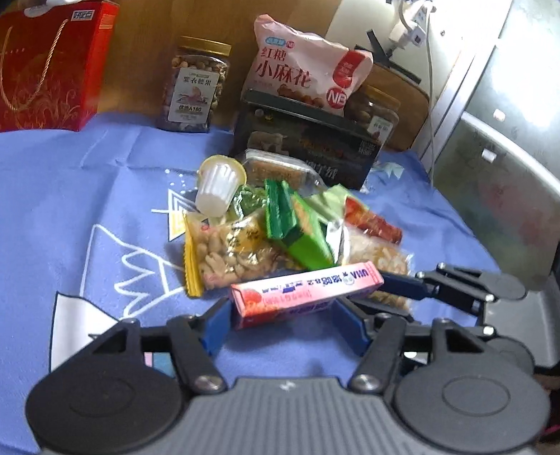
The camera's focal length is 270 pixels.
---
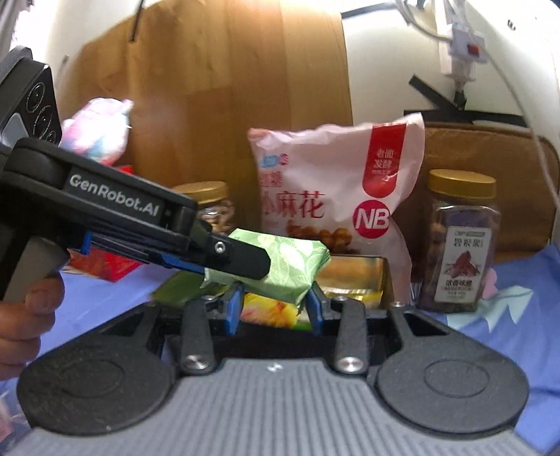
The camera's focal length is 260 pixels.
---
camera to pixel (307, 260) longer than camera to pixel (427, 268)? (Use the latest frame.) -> nope
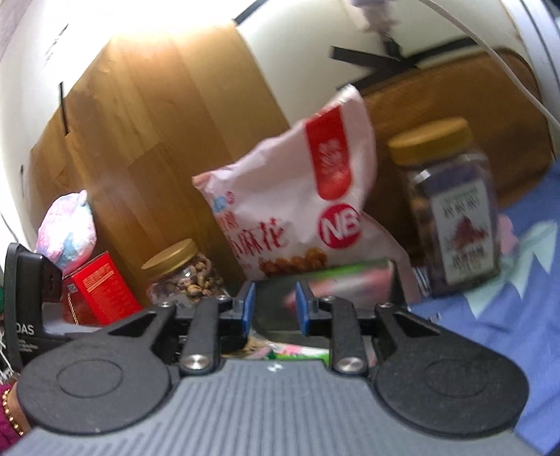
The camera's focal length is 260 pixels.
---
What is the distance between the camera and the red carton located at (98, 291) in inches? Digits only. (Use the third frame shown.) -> 14.6
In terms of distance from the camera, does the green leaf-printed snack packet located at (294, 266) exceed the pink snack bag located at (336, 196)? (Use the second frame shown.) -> nope
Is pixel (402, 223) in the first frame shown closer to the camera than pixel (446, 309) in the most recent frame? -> nope
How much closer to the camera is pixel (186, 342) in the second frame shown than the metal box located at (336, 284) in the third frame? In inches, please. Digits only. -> 5.9
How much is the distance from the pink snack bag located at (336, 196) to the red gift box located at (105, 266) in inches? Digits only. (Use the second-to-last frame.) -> 16.0
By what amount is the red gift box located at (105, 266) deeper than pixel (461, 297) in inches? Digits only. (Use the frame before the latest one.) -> 5.9
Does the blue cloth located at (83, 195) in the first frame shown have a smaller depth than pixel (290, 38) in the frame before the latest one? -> yep
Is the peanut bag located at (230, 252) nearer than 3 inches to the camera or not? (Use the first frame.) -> nope
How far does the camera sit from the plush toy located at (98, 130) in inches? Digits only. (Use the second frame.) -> 13.7
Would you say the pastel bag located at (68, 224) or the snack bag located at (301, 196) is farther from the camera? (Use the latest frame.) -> pastel bag
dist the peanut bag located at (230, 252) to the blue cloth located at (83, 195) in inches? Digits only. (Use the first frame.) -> 6.0
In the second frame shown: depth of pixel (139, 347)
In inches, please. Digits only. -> 2.3
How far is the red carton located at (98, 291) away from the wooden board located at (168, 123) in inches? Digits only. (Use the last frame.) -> 12.3
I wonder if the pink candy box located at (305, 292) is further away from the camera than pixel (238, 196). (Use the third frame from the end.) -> nope
